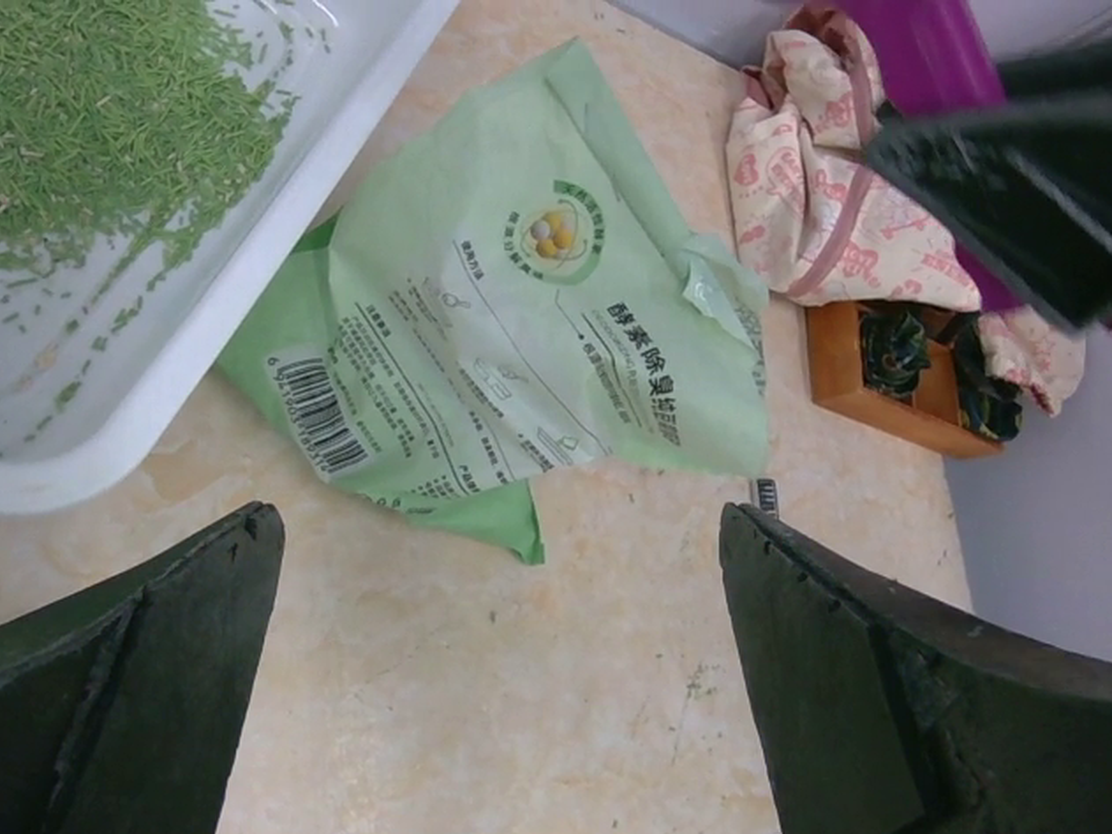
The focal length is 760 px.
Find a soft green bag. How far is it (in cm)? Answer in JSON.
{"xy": [499, 334], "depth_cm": 34.3}
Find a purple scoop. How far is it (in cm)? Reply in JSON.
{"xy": [940, 78], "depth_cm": 20.4}
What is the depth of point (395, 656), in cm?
42.4
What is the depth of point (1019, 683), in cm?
6.5
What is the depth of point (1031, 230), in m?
0.207
